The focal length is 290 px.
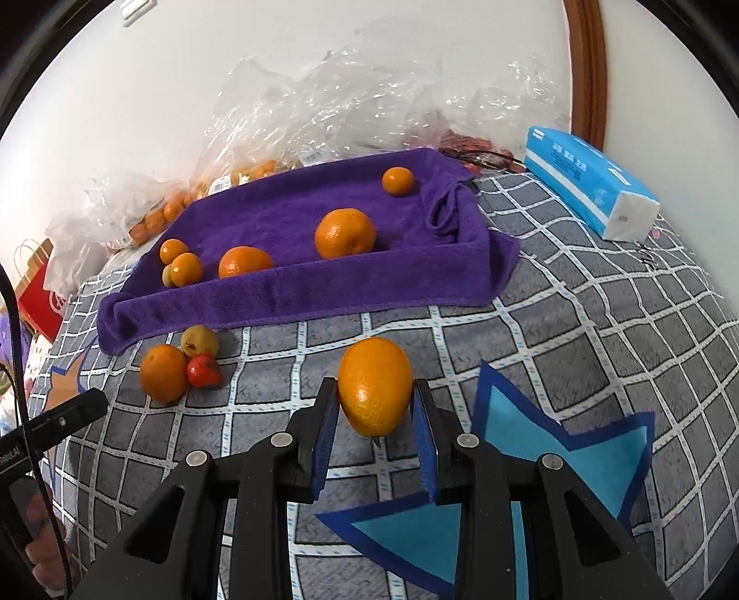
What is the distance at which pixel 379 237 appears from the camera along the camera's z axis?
8.93 inches

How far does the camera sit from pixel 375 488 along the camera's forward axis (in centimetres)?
10.7

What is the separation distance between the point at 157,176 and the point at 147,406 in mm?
521

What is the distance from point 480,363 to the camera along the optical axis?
0.141m

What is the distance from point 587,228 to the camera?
0.195m

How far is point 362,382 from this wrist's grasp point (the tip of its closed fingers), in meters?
0.030

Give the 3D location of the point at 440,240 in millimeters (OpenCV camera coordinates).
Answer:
(50, -56, 206)

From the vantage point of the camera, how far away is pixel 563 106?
33.9 centimetres

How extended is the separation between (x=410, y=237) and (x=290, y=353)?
128 millimetres

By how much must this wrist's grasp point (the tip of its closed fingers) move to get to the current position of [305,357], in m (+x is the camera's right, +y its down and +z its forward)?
(-0.042, -0.011, 0.034)

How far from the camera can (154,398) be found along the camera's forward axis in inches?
5.53

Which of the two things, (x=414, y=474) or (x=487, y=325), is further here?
(x=487, y=325)

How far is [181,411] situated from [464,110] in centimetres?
49.7

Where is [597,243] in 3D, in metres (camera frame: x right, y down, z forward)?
(0.191, -0.061, 0.184)

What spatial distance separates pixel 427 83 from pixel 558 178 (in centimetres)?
17.5

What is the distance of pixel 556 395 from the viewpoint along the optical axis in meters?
0.118

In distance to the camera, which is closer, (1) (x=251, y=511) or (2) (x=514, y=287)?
(1) (x=251, y=511)

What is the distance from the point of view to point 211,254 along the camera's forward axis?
263 millimetres

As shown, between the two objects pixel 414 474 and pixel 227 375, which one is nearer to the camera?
pixel 414 474

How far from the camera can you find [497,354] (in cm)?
14.2

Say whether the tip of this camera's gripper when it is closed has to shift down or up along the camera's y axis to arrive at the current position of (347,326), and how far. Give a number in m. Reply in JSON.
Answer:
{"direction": "up", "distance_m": 0.029}

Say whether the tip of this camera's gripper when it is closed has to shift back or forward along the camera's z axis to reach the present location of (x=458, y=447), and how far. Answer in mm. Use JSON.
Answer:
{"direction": "back", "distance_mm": 57}

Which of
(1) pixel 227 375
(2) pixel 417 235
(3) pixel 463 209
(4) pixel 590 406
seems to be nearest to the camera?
(4) pixel 590 406

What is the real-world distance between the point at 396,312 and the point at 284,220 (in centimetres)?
18.3

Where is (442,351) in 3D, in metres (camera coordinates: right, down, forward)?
(0.037, 0.020, 0.151)

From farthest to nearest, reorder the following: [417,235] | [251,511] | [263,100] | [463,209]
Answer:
[263,100] → [417,235] → [463,209] → [251,511]

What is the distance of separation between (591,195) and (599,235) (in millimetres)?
37
